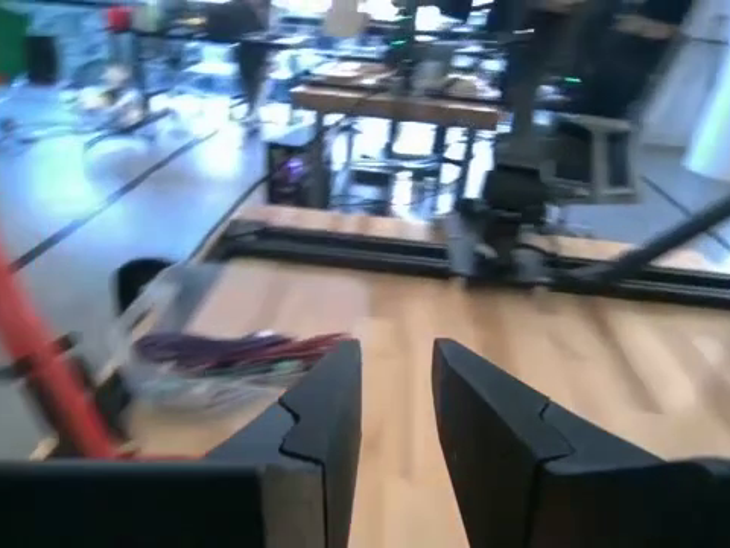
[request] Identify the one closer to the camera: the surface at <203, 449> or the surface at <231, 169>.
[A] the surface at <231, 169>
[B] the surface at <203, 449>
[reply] B
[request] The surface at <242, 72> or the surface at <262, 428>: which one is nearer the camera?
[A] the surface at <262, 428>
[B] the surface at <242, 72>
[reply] A
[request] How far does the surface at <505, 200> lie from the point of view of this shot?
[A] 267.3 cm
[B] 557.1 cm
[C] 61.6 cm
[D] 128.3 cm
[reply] C
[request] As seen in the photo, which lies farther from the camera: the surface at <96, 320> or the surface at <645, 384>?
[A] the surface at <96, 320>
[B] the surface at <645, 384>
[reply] A
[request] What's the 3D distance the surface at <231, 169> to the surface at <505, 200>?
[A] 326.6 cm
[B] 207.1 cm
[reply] A
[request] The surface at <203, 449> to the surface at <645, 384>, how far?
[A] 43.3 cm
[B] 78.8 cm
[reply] A
